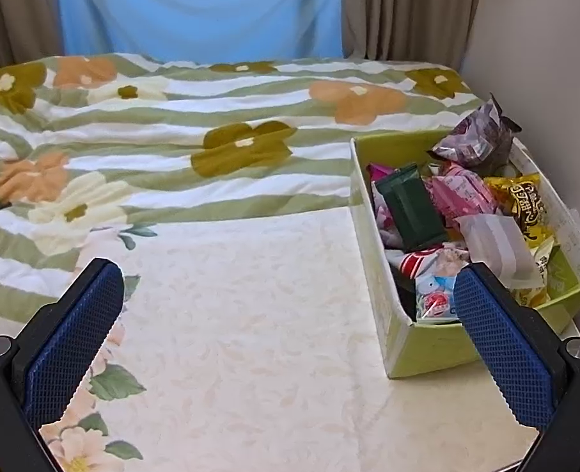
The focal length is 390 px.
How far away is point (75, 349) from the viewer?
0.282 ft

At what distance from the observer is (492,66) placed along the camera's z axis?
1260 millimetres

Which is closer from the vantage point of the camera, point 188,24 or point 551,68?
point 551,68

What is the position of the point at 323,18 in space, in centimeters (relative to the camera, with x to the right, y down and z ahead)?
(14.9, -92.5, 150.8)

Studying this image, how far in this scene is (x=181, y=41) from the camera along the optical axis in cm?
150.3

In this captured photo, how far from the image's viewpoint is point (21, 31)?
115.3 cm

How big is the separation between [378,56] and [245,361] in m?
1.44

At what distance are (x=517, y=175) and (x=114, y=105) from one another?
109.5 cm

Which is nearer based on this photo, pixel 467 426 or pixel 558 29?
pixel 467 426

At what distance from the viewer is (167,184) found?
0.92 meters

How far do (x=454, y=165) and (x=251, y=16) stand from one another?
1333 mm

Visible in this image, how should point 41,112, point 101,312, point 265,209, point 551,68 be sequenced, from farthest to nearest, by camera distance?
point 41,112
point 551,68
point 265,209
point 101,312

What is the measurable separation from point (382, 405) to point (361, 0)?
1.40m

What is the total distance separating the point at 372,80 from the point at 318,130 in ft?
1.29

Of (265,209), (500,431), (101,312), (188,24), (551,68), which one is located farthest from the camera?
(188,24)

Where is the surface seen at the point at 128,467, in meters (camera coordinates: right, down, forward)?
(-0.166, 0.257, 0.344)

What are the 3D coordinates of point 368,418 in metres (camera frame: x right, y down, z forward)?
(0.082, 0.203, 0.393)

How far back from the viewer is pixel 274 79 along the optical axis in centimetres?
121.7

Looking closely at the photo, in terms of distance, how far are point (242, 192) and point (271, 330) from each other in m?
0.47

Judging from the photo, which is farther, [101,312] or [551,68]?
[551,68]

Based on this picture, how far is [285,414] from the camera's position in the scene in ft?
1.31

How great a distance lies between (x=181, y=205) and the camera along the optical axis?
0.87 metres

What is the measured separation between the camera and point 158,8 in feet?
4.54
